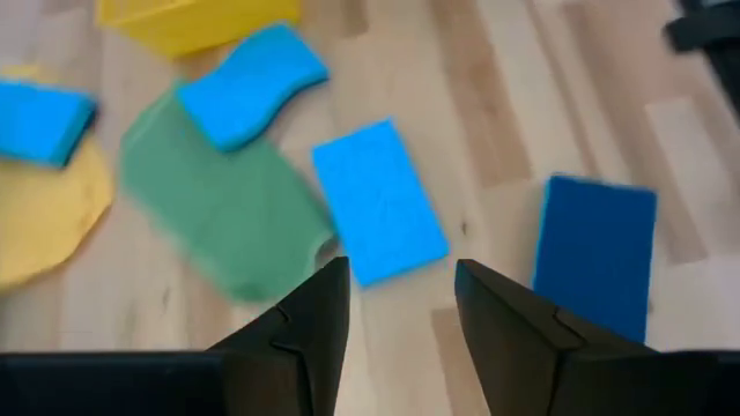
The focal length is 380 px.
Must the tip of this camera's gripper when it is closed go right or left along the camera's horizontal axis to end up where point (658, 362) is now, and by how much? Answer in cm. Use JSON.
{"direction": "right", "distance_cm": 2.1}

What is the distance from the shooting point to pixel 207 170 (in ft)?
0.94

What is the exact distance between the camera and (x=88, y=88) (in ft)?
1.07

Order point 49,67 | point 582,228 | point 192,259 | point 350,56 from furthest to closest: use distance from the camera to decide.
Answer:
1. point 49,67
2. point 350,56
3. point 192,259
4. point 582,228

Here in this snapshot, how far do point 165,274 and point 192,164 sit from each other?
0.09 m

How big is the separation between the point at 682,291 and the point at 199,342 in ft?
1.02

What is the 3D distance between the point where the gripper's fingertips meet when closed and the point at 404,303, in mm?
141

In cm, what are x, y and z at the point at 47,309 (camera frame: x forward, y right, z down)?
(27.1, -23.7, 7.1)

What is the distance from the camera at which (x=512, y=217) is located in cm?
25.2

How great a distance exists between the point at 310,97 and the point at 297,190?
7.9 cm

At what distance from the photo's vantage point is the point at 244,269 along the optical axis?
0.26 m

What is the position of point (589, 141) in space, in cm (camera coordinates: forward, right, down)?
(26.1, 15.2, -5.0)

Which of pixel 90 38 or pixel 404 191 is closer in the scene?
pixel 404 191

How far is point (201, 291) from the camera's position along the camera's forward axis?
262mm

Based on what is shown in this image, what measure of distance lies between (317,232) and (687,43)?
0.984ft

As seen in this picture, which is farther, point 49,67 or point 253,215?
point 49,67

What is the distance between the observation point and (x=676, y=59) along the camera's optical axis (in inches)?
10.68

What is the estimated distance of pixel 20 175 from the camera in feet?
0.98

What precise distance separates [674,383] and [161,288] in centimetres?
29.4

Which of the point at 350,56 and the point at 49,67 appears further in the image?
the point at 49,67

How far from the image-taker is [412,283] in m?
0.25

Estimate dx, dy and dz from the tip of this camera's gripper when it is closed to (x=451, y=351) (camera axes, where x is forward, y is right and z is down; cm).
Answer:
(12.3, 3.9, 6.8)

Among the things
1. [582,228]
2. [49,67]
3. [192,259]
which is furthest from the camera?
[49,67]

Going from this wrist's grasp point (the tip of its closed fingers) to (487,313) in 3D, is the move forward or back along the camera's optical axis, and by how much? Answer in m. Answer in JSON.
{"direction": "back", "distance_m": 0.027}

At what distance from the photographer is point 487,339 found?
83 mm

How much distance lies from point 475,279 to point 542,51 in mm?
264

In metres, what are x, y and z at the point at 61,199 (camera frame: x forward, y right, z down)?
(0.290, -0.243, -0.010)
